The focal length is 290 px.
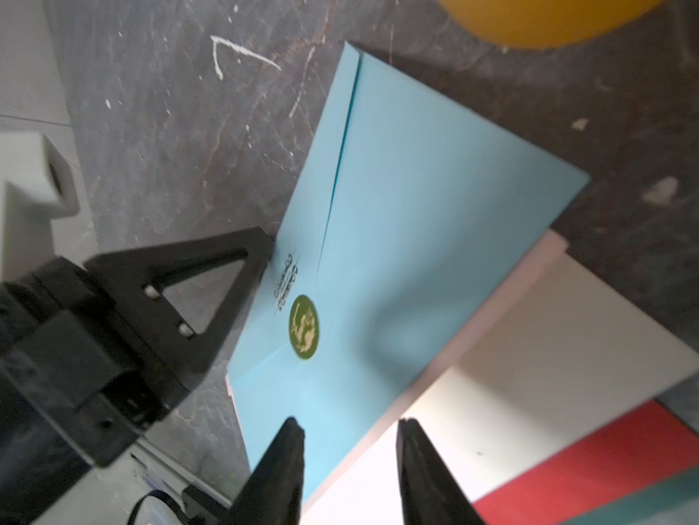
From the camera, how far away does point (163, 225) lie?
266mm

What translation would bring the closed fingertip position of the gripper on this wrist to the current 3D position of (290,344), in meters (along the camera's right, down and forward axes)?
(-0.036, -0.007, 0.072)

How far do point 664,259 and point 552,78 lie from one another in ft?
0.189

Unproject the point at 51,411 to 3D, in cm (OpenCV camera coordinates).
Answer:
(-9.2, 4.3, 9.2)

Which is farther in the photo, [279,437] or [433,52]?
[433,52]

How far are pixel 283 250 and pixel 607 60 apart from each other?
15.0 centimetres

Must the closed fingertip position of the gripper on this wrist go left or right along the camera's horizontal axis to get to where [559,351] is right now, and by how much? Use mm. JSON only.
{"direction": "right", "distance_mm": 69}

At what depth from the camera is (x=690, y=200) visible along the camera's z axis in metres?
0.075

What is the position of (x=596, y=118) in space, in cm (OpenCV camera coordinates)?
(7.1, -3.9, 8.3)

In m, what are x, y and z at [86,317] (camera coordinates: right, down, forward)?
(-0.093, 0.018, 0.105)

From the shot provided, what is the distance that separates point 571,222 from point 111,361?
155 mm

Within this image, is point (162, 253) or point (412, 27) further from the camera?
point (162, 253)

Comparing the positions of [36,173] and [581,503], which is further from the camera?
[36,173]

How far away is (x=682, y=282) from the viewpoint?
0.078 m

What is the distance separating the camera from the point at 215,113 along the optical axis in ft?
0.630

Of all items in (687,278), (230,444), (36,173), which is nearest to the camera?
(687,278)

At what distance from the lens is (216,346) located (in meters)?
0.131

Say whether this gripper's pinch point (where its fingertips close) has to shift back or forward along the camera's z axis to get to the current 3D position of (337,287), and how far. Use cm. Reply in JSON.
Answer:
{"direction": "forward", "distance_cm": 4.7}

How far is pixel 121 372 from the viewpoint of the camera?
101mm

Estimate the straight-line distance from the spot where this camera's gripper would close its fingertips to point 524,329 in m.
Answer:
0.067

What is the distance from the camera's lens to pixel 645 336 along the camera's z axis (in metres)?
0.084

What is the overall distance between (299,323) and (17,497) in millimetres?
110

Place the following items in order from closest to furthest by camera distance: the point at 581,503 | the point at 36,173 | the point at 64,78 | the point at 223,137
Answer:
the point at 581,503 → the point at 36,173 → the point at 223,137 → the point at 64,78

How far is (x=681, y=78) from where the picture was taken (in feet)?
0.239

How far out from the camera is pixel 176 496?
347 millimetres

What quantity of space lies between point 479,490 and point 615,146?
0.417 ft

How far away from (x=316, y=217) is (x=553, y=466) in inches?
5.31
